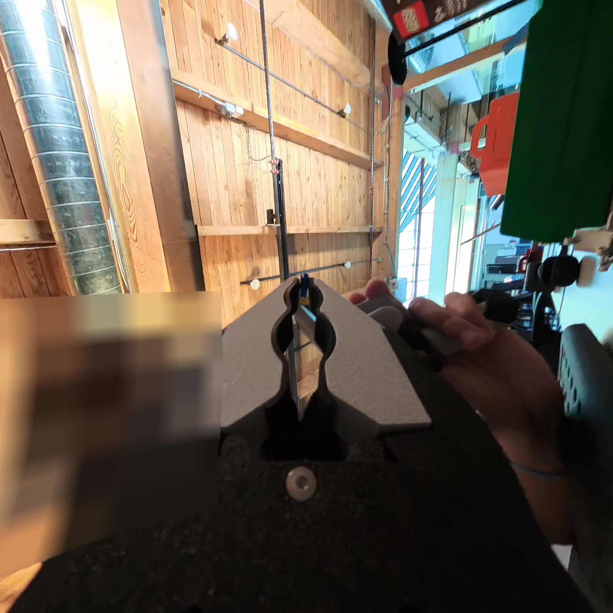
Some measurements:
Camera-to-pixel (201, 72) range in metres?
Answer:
2.55
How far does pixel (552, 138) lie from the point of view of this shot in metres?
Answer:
0.32
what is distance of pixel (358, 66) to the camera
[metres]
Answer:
4.07
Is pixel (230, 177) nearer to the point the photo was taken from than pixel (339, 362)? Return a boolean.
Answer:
false
